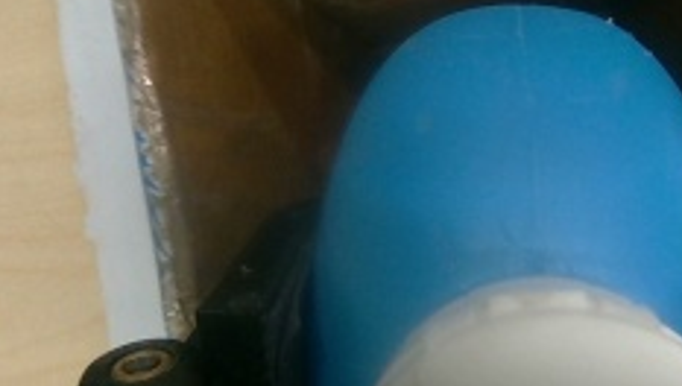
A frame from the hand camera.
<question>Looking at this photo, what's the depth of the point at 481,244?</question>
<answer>Looks like 0.072 meters.</answer>
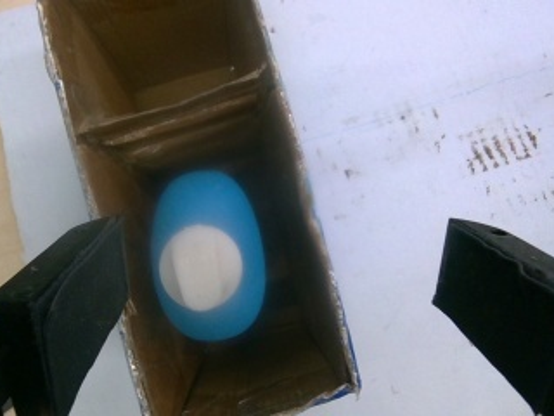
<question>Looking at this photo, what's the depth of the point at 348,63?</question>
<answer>Looks like 0.368 meters.</answer>
